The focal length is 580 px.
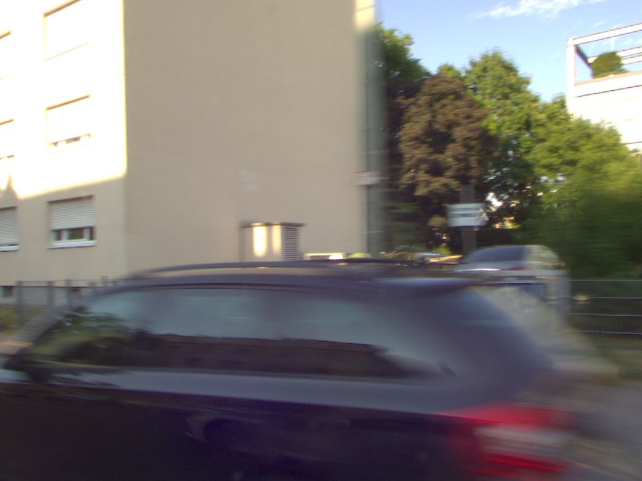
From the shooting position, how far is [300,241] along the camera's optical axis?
62.4ft

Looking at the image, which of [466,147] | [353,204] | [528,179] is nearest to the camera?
[353,204]

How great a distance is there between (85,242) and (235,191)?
4852 millimetres

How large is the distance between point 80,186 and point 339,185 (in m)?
10.5

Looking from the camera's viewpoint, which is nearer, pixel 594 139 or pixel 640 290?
pixel 640 290

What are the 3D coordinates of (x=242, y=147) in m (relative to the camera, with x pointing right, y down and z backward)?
(-2.60, -2.94, -19.31)

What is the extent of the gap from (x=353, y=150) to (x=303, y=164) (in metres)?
3.68

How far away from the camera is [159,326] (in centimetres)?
297

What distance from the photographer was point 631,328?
8.72m

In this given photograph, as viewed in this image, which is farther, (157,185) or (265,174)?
(265,174)

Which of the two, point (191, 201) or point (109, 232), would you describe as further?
point (191, 201)

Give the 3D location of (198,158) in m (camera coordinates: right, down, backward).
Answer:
(-3.74, -2.38, -17.73)

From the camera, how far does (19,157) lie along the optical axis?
18859mm

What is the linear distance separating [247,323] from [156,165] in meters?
14.7

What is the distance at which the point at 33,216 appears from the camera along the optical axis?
1835 centimetres

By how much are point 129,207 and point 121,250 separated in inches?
45.4

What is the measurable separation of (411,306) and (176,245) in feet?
50.3

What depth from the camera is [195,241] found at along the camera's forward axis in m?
17.5

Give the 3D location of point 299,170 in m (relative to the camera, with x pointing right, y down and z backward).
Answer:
(-0.80, -2.52, -21.82)

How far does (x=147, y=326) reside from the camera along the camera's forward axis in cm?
279

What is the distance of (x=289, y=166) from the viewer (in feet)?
69.9

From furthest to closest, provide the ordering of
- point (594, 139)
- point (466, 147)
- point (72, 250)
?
point (594, 139) → point (466, 147) → point (72, 250)

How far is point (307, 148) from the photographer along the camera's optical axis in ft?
72.9
